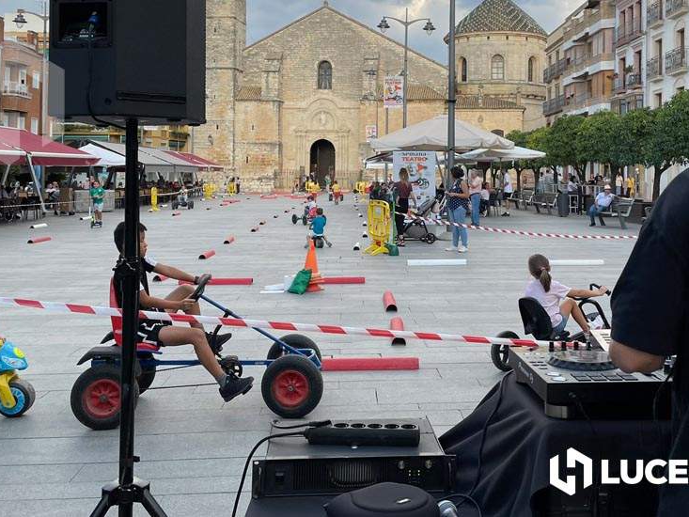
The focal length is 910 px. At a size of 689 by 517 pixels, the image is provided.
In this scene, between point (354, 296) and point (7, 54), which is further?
point (7, 54)

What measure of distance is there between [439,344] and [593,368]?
200 inches

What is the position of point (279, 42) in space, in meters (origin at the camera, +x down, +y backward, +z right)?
(-16.76, -71.15, -5.03)

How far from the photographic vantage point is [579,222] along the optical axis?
93.2 feet

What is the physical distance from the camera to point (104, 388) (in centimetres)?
570

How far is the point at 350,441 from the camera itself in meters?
3.49

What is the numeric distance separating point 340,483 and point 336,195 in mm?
42025

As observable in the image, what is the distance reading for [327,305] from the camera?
10.8 metres

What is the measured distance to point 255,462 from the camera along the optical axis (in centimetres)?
333

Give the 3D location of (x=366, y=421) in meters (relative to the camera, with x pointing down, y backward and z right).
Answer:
(0.67, -3.75, 0.09)

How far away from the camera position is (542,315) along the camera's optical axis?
5.02 metres

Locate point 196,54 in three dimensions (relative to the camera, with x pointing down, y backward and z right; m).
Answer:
(-0.85, -3.82, -0.61)

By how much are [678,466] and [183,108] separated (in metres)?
2.38

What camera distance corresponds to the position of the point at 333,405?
20.0ft

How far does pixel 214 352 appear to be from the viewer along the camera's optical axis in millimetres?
6146

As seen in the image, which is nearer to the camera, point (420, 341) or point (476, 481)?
point (476, 481)

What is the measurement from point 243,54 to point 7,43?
20.9 meters

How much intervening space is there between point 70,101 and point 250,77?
2753 inches

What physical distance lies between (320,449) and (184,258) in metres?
14.3

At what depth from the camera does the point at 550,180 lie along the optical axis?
154 feet

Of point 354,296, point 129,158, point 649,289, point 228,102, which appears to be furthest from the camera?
point 228,102

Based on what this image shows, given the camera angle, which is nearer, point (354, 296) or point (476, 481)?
point (476, 481)

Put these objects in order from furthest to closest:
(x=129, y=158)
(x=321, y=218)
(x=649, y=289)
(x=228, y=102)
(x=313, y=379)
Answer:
(x=228, y=102) > (x=321, y=218) > (x=313, y=379) > (x=129, y=158) > (x=649, y=289)
